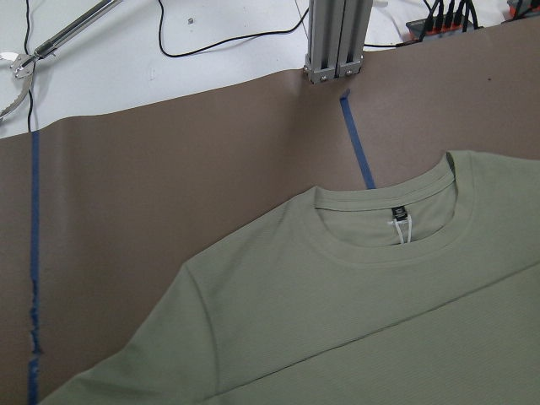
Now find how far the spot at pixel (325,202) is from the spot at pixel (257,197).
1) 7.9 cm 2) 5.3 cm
1
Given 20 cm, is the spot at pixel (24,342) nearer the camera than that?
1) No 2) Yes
1
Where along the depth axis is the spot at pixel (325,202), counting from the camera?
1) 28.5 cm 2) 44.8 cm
2
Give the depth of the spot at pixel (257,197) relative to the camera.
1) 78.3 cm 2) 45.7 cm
2
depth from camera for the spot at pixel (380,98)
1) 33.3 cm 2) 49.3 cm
2
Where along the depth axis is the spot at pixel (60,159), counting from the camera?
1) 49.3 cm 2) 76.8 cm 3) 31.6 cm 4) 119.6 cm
1
